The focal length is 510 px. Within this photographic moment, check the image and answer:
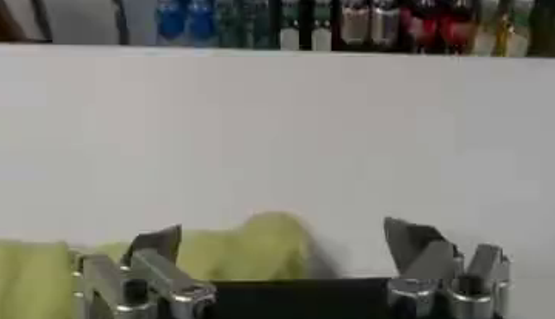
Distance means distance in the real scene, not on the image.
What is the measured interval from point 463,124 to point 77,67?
0.945ft

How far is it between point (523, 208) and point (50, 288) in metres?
0.230

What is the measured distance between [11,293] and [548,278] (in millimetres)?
236

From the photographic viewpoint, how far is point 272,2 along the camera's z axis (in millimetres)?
1166

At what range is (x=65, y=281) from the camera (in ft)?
0.754

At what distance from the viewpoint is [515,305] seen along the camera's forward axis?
0.217 m

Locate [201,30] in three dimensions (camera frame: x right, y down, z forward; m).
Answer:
(-0.178, -0.302, 1.176)

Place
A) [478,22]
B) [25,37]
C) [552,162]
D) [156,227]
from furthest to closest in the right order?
[25,37]
[478,22]
[552,162]
[156,227]

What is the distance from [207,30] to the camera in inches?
46.32

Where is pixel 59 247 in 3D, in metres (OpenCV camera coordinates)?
(-0.105, 0.042, 0.246)

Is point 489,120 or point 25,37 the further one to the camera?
point 25,37

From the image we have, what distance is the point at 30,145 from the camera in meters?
0.317

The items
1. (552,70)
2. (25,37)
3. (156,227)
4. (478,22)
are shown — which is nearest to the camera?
(156,227)

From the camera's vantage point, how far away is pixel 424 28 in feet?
3.640

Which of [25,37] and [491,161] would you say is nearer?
[491,161]

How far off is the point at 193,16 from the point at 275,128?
2.988 feet

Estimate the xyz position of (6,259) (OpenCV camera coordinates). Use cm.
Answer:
(-12.6, 4.6, 23.8)

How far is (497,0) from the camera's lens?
106.1cm

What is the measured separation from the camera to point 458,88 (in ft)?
1.166

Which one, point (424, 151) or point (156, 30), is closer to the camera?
point (424, 151)

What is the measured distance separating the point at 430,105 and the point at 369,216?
4.55 inches

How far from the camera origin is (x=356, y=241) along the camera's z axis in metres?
0.247

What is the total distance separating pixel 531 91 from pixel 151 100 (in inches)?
10.33
